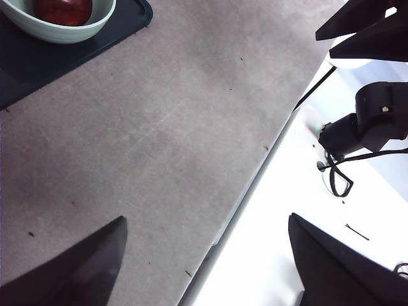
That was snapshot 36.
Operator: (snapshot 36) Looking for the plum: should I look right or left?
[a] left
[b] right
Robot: [a]
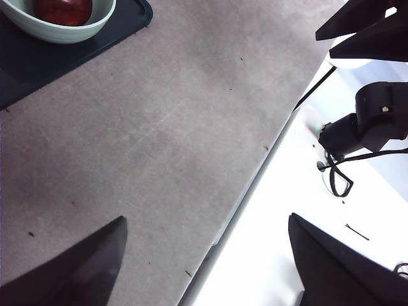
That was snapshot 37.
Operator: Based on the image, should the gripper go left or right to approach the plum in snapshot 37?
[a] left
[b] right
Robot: [a]
